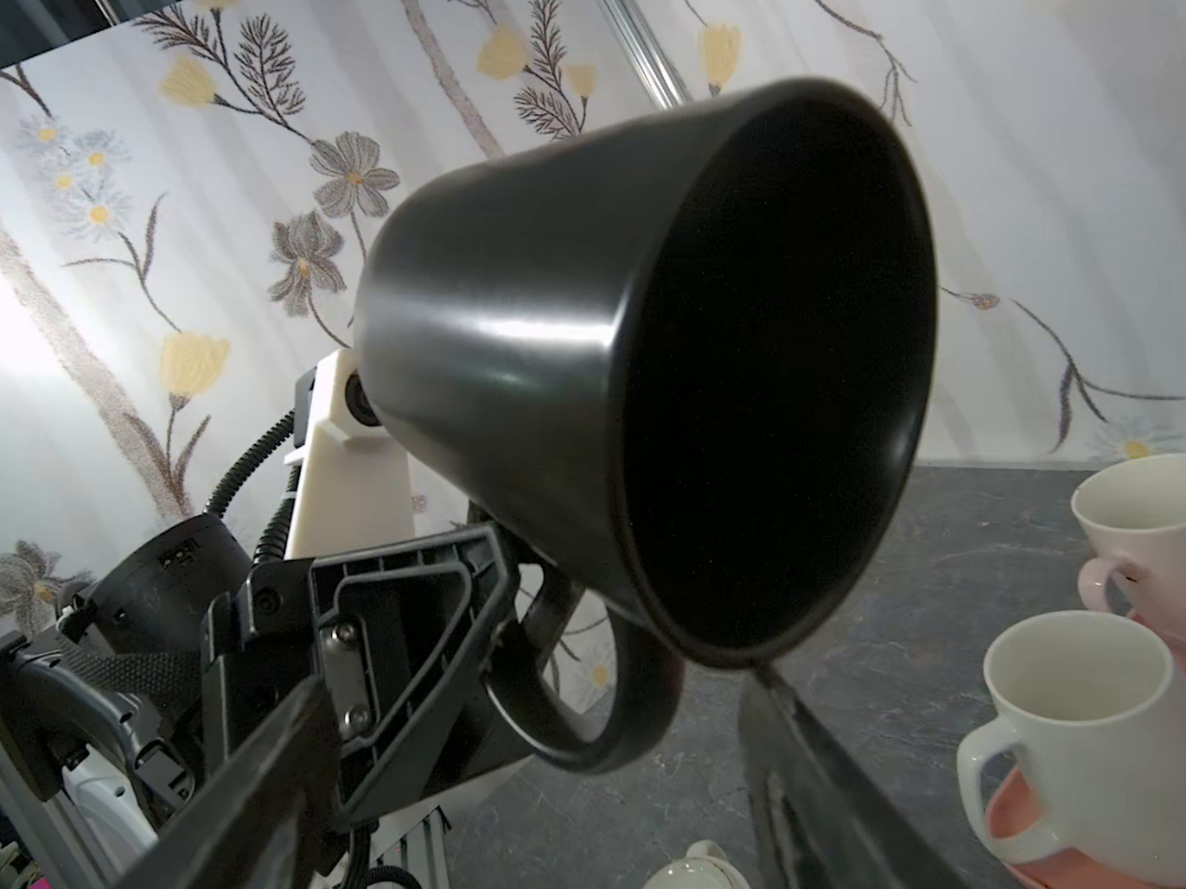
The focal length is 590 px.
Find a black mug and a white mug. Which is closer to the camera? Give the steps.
Black mug: pixel (647, 261), depth ≈ 6.6 cm
White mug: pixel (1131, 761), depth ≈ 27.7 cm
Comparison: 6.6 < 27.7
Answer: black mug
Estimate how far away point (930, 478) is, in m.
0.71
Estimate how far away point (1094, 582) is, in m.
0.35
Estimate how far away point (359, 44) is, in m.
0.76
